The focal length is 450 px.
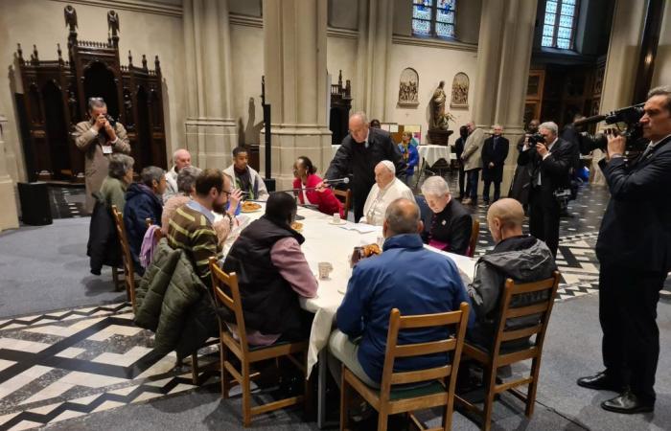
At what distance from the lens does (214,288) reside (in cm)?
232

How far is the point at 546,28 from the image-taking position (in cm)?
1503

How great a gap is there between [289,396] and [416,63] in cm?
1251

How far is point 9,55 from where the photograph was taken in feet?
28.6

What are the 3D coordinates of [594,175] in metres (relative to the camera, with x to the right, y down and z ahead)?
(6.74, -1.03, 11.62)

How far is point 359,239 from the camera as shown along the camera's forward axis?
130 inches

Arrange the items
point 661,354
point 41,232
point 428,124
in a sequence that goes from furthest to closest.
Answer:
point 428,124, point 41,232, point 661,354

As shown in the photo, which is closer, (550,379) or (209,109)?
(550,379)

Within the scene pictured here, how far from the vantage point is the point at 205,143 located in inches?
420

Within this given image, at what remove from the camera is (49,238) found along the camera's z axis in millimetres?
5629

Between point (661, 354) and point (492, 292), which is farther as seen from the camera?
point (661, 354)

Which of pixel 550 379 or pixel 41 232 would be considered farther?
pixel 41 232

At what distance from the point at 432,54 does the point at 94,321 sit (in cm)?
1262

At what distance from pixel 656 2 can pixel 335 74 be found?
7.29 metres

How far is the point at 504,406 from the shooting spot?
2.56 m

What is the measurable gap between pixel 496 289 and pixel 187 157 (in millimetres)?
3498

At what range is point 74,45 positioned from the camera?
28.1 feet

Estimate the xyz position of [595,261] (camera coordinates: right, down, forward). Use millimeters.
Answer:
(3073, 549, 5277)

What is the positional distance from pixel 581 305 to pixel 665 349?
788mm

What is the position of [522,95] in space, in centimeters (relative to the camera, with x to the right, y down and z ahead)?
(382, -245, 911)

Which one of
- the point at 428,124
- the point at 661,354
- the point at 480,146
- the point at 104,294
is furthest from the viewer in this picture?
the point at 428,124

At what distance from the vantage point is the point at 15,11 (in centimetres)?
870

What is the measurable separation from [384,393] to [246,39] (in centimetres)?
1080
